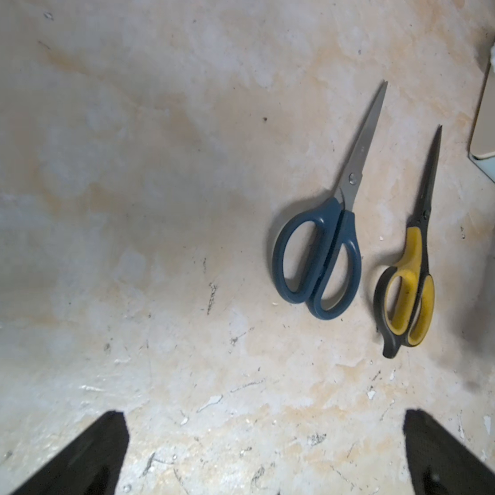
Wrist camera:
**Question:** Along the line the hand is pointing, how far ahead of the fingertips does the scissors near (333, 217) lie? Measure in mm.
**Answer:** 117 millimeters

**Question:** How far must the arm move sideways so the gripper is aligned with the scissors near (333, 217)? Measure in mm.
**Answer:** 38 millimeters to the right

